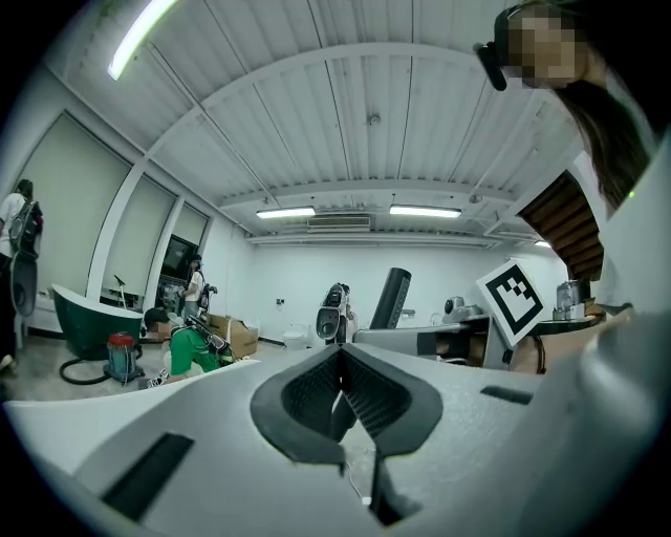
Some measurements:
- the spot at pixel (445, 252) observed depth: 336 centimeters
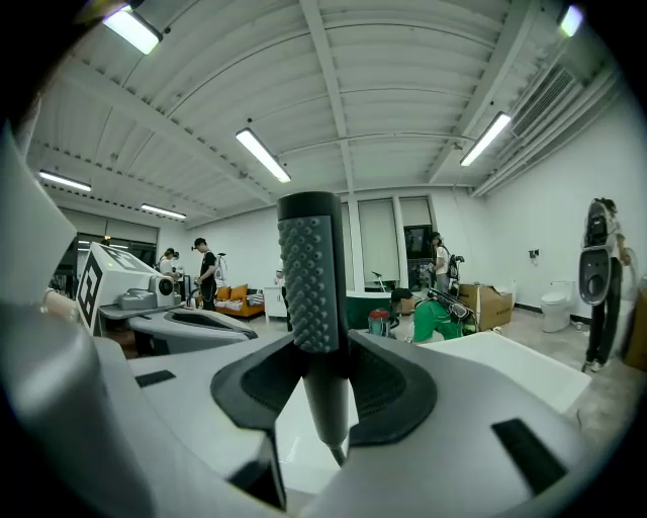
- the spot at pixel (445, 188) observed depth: 289 centimeters
